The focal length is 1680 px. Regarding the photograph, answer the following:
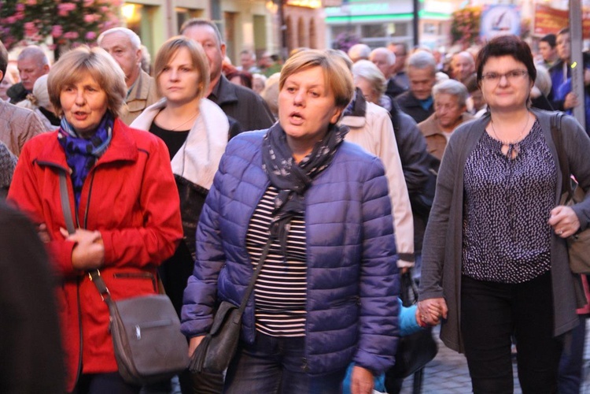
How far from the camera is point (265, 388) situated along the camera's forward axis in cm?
630

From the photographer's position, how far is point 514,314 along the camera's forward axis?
297 inches

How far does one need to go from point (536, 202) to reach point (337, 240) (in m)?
1.59

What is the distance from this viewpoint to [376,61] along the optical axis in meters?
19.8

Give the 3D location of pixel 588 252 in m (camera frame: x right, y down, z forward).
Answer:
(1.28, 0.24, 7.36)

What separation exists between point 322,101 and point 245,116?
417cm

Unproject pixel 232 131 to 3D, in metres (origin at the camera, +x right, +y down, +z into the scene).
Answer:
(-0.33, -0.35, 8.98)

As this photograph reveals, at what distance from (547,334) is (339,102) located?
1.69m

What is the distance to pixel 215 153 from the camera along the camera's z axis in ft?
28.0

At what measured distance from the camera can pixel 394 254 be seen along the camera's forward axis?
6.29 meters

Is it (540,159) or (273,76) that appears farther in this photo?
(273,76)

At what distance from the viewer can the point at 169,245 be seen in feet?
22.9

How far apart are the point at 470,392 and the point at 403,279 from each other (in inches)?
33.6

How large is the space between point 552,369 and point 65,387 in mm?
4785

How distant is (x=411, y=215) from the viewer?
9.73m

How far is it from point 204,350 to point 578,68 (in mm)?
7185

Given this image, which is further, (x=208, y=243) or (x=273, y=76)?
(x=273, y=76)

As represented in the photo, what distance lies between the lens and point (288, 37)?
227 feet

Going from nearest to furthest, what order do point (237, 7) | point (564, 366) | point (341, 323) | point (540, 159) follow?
point (341, 323), point (540, 159), point (564, 366), point (237, 7)

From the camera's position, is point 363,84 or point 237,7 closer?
point 363,84

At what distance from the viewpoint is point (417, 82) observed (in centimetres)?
1555

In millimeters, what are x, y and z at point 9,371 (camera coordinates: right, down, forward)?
(-475, 289, 2796)

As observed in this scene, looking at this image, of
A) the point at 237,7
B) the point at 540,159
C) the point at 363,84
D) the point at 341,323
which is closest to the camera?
the point at 341,323
